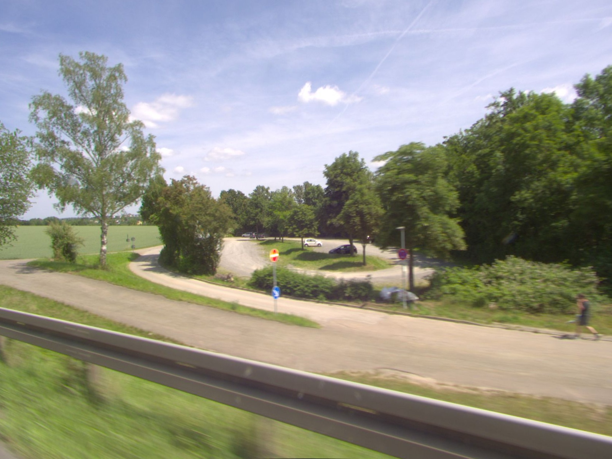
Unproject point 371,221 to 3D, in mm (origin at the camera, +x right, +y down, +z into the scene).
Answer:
(6321, -707, 36170)

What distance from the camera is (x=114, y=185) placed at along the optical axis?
26550 millimetres

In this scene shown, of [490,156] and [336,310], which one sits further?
[490,156]

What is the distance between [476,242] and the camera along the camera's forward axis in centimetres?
4349

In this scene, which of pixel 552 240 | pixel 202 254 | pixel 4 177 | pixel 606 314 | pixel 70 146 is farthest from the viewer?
pixel 4 177

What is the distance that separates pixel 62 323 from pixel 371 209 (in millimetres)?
26904

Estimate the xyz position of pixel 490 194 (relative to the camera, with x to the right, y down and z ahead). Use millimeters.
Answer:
(14997, -2705, 30649)

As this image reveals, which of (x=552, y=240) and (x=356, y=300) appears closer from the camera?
(x=356, y=300)

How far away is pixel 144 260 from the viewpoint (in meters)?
49.9

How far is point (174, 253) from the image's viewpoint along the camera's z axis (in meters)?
43.4

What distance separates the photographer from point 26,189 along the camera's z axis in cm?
3945

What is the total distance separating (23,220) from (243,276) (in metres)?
28.2

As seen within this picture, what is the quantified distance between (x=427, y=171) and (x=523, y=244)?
15.9 metres

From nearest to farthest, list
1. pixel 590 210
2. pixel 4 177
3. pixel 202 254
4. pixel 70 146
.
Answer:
1. pixel 590 210
2. pixel 70 146
3. pixel 202 254
4. pixel 4 177

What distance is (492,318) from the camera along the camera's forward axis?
17.8 meters

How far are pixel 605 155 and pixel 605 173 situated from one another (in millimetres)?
973

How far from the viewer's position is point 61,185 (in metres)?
26.8

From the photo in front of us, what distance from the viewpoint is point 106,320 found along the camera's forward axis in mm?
15729

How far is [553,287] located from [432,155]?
8.76m

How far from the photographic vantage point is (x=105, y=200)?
90.2 ft

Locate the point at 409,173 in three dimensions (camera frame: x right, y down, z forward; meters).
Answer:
(5.57, -2.90, 20.22)

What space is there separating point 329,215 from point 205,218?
1765 cm

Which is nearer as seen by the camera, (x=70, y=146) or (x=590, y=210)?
(x=590, y=210)
